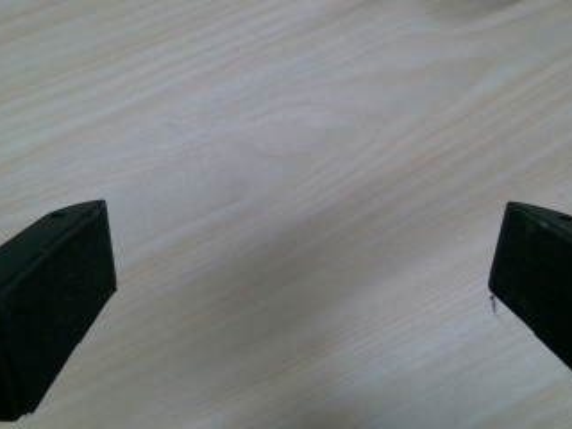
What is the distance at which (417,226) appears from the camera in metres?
0.17

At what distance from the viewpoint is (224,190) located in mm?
169

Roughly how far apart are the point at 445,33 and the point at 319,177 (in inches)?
3.68

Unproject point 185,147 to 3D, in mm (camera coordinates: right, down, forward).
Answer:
(-45, -30, 171)

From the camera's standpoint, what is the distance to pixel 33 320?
0.212 ft

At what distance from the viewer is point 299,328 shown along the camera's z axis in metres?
0.16

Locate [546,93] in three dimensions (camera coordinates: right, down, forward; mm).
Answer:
(120, -56, 181)

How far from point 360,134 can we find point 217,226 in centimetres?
7.5

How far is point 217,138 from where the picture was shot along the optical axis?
0.17 metres

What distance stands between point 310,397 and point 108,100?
15.6 centimetres

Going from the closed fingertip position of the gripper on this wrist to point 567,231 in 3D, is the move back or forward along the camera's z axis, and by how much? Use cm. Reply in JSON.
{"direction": "back", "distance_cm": 3.6}

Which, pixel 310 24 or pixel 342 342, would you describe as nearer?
pixel 342 342

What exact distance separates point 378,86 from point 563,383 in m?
0.15

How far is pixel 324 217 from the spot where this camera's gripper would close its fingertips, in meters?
0.06

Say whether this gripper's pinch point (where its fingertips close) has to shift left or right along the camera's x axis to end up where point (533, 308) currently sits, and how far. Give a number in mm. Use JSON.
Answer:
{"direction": "right", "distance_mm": 47}

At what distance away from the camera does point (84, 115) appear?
172 millimetres

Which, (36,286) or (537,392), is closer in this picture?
(36,286)

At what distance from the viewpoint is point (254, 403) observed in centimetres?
15.6

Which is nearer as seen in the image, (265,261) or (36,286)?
(36,286)

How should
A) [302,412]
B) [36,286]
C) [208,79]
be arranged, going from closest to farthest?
[36,286] → [302,412] → [208,79]

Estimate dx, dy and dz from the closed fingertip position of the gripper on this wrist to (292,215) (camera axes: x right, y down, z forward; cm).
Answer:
(-0.4, -0.2, 5.6)

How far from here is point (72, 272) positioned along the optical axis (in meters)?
0.08

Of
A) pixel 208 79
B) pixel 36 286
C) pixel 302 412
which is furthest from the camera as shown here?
pixel 208 79

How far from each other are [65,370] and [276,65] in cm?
16.0

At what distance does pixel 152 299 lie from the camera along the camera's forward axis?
16.0 cm

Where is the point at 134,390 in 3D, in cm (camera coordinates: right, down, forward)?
(-6.1, 7.1, 15.5)
